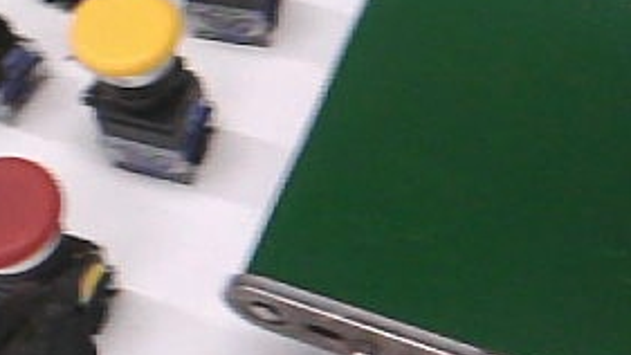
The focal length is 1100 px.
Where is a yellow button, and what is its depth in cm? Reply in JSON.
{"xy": [129, 30], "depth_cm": 38.6}
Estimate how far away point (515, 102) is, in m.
0.37
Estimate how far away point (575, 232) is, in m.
0.34
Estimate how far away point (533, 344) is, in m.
0.32
